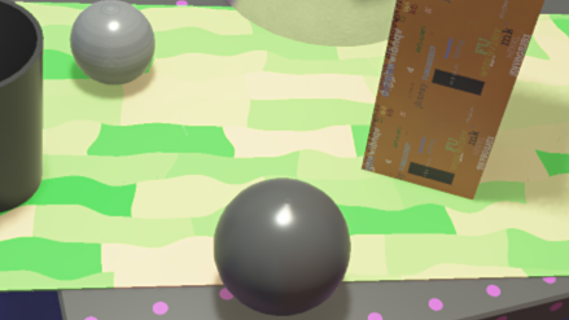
Query: What's the z-distance of the ball at (281, 246) from the camera?
Result: 424 mm
Query: What's the z-distance of the spot at pixel (127, 236) from the camera?
Result: 501 mm
Query: What's the z-distance of the spot at pixel (293, 266) from the camera?
Result: 425 mm
Query: What's the z-distance of the spot at pixel (424, 126) from the camera?
Result: 512 mm
Query: What's the z-distance of the spot at pixel (55, 125) from the camera?
Result: 557 mm
